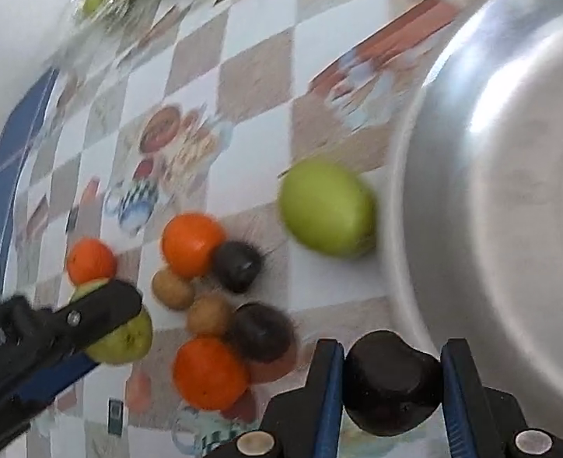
Operator: Find the depth of the spot at column 1, row 126. In centimeters, please. Just the number.
Robot: 83.0
Operator: For the log: distance between the spot at column 354, row 68 and the spot at column 424, row 343 in centimeters? Just the number.
Robot: 16.1
Operator: How much distance lies between the spot at column 163, row 121 and the spot at column 155, row 163, point to point in centimeters? Just the number.
Robot: 3.6
Operator: What's the depth to the spot at column 501, row 111 in centimeters? Just the number.
Robot: 18.1
Operator: Range to the spot at column 150, row 46 in centimeters? Just the number.
Robot: 42.7
Operator: So how far away from us is the spot at column 424, row 343 in this picture in centimeters? Just the number.
Robot: 14.5
